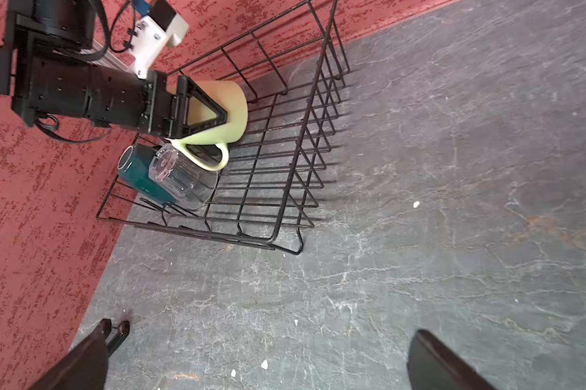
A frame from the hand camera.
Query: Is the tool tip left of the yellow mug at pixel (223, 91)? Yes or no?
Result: no
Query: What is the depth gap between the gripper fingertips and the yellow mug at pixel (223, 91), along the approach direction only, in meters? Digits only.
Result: 0.350
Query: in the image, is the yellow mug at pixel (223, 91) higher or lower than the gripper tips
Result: higher
